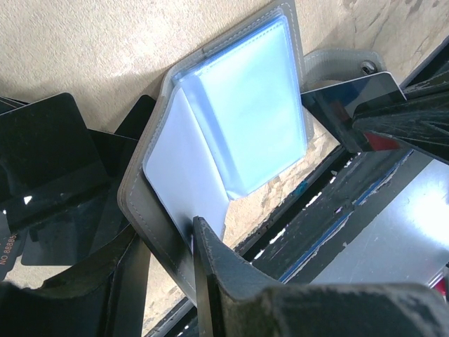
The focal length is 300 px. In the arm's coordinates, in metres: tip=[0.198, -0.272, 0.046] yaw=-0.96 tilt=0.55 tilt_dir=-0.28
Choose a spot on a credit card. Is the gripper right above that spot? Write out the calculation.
Credit card: pixel (351, 99)
Going straight down, the gripper lands at: (170, 220)
Gap right in the picture ~ 0.124 m
Gap up in the picture ~ 0.044 m
Picture right, in the arm's axes = (cos(yaw), sin(yaw)) = (cos(-0.96), sin(-0.96)) = (0.574, -0.819)
Picture up, in the arm's axes = (-sin(yaw), cos(yaw)) = (0.819, 0.574)
Move = gap right * picture right + gap up * picture up = 0.124 * (0.574, -0.819) + 0.044 * (0.819, 0.574) = (0.107, -0.076) m
New position = tip + move = (0.198, -0.272) + (0.107, -0.076) = (0.305, -0.348) m
Distance to move = sqrt(0.107**2 + (-0.076)**2) = 0.131 m
Lined up (within 0.02 m)? 0.131 >= 0.02, so no
